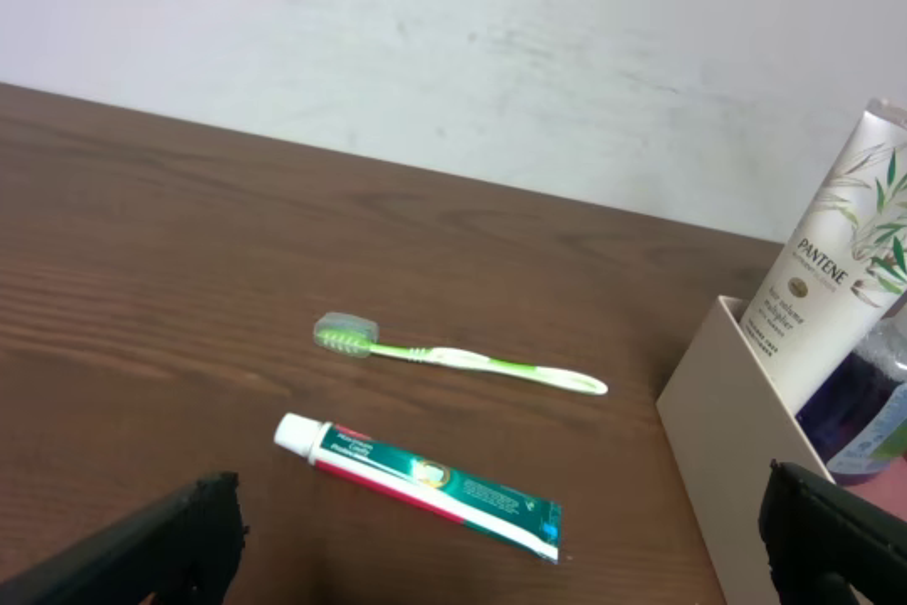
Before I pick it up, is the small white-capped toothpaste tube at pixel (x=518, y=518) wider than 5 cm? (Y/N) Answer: N
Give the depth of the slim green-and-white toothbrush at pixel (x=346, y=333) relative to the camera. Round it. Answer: about 33 cm
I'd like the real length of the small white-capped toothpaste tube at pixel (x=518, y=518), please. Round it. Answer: about 14 cm
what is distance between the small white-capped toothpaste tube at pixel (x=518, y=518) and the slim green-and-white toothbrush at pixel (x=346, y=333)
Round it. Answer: about 15 cm
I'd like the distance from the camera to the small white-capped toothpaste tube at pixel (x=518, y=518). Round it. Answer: about 26 cm
